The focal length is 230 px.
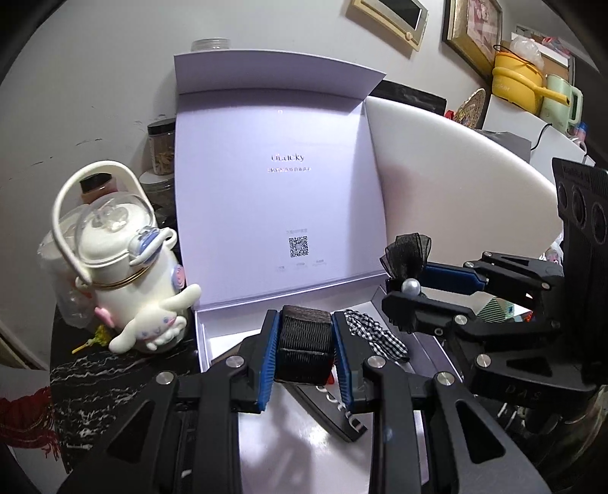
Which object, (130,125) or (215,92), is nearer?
(215,92)

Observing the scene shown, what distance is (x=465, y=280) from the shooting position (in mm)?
129

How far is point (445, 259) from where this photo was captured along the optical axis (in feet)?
0.769

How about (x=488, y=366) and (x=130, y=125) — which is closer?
(x=488, y=366)

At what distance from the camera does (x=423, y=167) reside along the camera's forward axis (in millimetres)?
206

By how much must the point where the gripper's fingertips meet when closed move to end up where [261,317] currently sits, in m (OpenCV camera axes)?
(-0.044, 0.029, 0.108)

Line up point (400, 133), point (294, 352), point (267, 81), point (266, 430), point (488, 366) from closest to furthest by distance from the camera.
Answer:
point (488, 366) < point (294, 352) < point (266, 430) < point (267, 81) < point (400, 133)

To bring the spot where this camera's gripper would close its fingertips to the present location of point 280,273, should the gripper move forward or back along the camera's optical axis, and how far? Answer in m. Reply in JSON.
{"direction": "forward", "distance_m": 0.094}

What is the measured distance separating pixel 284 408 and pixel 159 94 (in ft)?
1.482

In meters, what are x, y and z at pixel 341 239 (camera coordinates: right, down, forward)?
(0.040, -0.019, 0.245)

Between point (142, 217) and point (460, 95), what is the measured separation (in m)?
0.970

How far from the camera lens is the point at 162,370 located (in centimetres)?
19.8

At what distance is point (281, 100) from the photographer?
0.212 metres

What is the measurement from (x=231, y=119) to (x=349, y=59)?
34.9 cm

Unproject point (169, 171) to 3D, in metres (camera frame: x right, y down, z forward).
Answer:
(-0.203, -0.130, 0.296)

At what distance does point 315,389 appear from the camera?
18.8 cm

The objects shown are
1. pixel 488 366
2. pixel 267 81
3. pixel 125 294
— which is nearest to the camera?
pixel 488 366

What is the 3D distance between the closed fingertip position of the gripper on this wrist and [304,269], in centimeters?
10.5

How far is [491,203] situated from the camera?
0.173 meters

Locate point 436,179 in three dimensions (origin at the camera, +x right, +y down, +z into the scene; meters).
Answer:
(0.136, -0.080, 0.201)

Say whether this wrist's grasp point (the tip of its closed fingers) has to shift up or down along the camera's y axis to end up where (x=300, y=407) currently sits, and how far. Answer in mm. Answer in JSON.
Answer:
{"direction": "down", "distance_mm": 113}

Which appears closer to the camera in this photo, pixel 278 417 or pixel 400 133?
pixel 278 417

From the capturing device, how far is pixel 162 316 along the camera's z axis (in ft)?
0.524

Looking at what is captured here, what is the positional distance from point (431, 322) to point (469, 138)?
17.2 cm

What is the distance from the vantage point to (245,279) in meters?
0.214

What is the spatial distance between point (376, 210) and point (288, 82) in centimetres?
17.7

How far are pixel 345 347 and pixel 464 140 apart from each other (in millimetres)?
207
